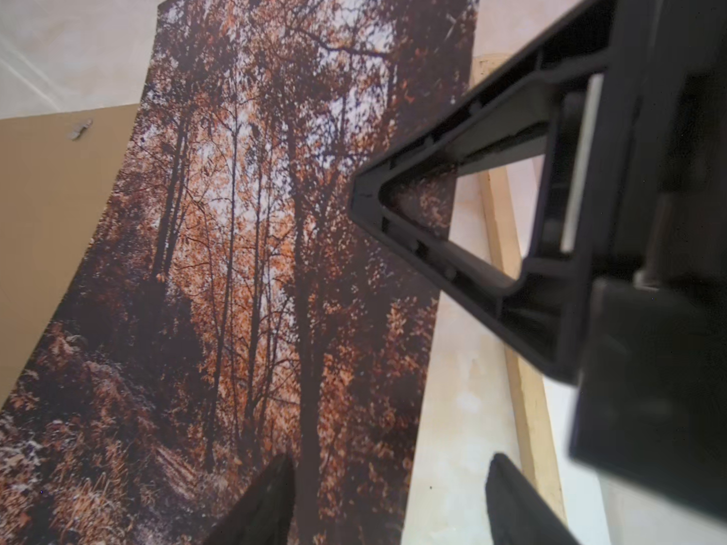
* **sideways and up-down TCP shift to the brown backing board at [25, 183]:** 29.9cm to the left, 3.1cm up
* **the brown backing board at [25, 183] distance along gripper axis:** 22.8cm
